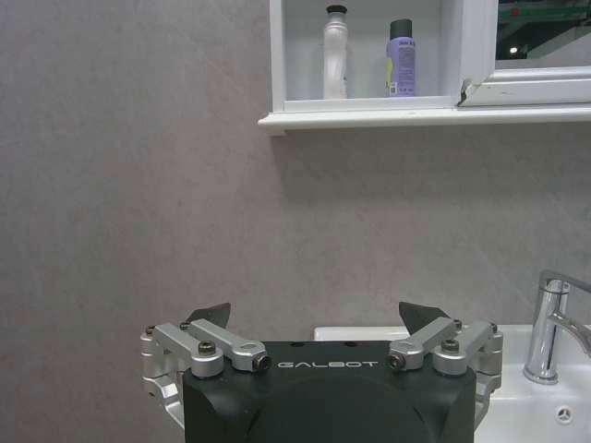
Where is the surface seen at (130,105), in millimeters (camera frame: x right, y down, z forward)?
(-306, -222, 664)

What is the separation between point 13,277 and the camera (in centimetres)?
72.7

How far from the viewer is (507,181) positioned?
64.9 centimetres

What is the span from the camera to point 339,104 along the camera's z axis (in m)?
0.549

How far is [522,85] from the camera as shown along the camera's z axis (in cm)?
51.8

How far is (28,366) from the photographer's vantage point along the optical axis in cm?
75.7

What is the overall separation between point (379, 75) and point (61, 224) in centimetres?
66.1

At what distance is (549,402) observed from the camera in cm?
58.1

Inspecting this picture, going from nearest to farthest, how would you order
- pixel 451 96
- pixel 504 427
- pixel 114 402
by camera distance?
pixel 451 96 → pixel 504 427 → pixel 114 402

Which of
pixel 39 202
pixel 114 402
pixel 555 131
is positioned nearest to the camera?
pixel 555 131

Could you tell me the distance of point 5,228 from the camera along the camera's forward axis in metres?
0.711

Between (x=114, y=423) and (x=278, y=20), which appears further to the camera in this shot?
(x=114, y=423)

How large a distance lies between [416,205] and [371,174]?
100 mm

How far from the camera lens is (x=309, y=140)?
656mm

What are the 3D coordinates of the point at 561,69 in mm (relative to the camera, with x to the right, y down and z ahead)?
(381, -226, 519)

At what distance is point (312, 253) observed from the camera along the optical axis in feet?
2.257

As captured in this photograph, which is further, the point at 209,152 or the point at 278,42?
the point at 209,152

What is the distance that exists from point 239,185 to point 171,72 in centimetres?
23.7

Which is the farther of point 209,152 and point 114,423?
point 114,423

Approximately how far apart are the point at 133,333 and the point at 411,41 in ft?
2.417

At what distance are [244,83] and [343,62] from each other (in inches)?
7.27

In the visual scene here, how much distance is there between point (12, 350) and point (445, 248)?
2.955ft

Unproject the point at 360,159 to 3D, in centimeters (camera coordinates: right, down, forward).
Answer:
(11.5, -12.1, 65.7)
